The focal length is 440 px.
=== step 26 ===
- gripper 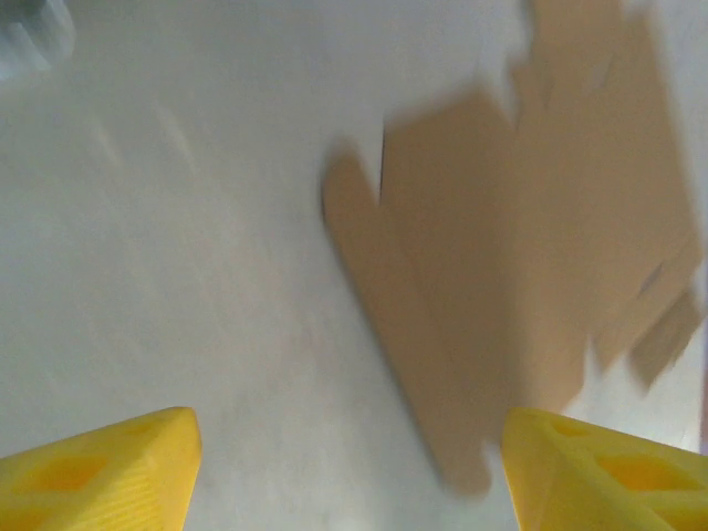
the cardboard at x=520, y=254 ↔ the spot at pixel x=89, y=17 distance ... 0.297 m
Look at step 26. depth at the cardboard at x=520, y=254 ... 0.326 m
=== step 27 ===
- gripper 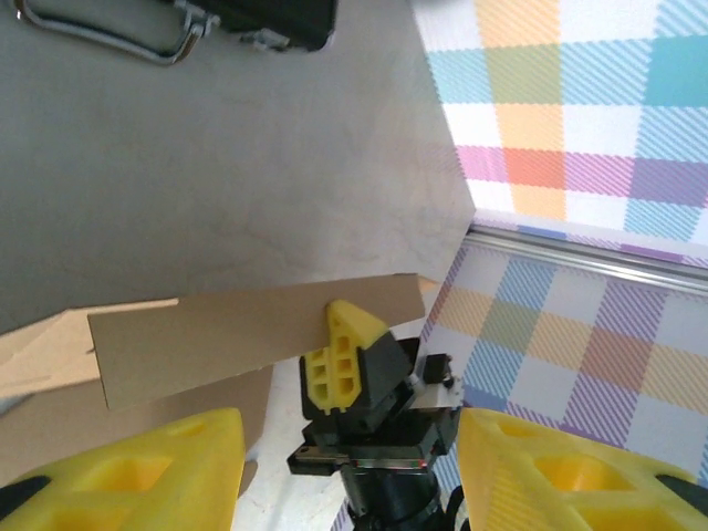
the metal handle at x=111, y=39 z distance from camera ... 0.266 m
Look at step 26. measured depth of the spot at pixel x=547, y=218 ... 0.341 m
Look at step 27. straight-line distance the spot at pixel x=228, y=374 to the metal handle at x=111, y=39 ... 0.221 m
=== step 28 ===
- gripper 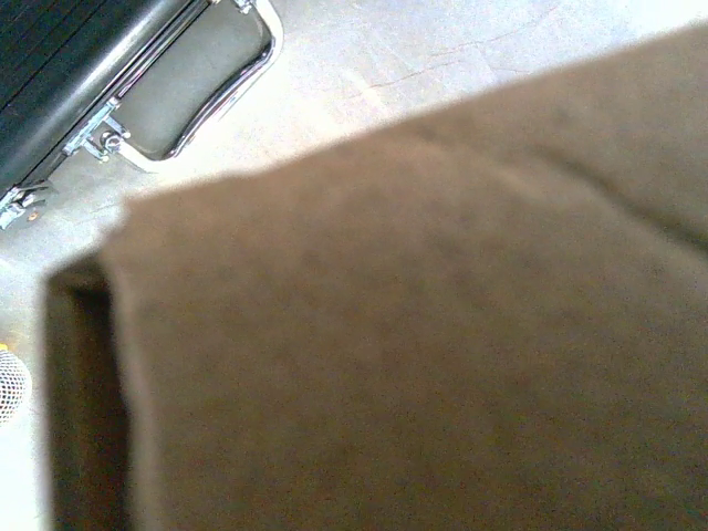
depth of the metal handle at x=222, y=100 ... 0.229 m
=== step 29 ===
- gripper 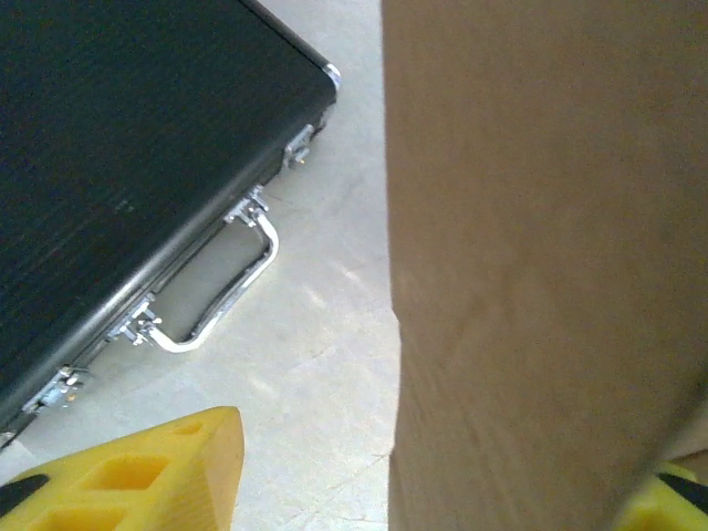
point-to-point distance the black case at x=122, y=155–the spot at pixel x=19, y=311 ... 0.091 m
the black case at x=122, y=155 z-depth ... 0.228 m
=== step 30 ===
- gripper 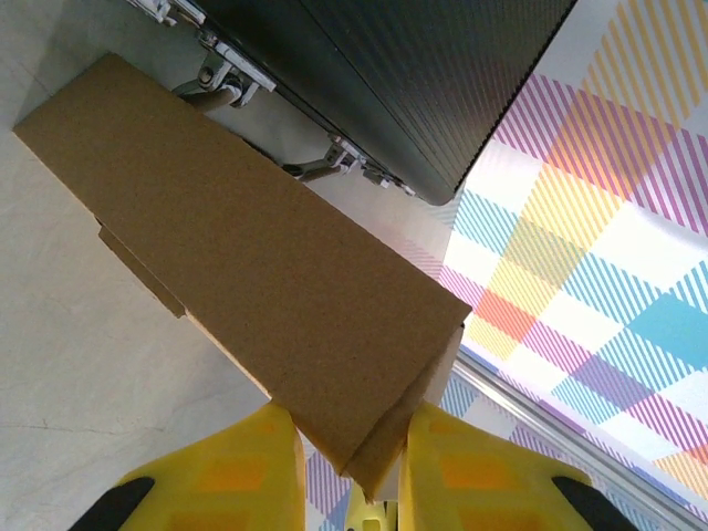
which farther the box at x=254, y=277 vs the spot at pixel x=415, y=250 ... the spot at pixel x=415, y=250
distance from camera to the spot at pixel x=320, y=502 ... 0.764 m
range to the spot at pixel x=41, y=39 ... 0.124 m
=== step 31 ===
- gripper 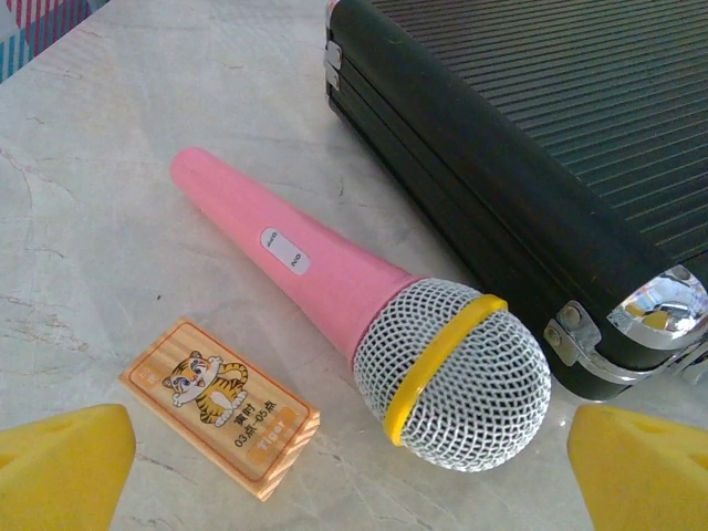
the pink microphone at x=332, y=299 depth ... 0.137 m
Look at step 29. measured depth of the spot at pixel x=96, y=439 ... 0.251 m
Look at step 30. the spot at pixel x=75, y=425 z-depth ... 0.227 m
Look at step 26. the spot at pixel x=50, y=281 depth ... 0.182 m
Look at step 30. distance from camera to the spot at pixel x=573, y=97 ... 0.396 m
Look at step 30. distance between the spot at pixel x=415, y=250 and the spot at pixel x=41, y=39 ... 0.456 m
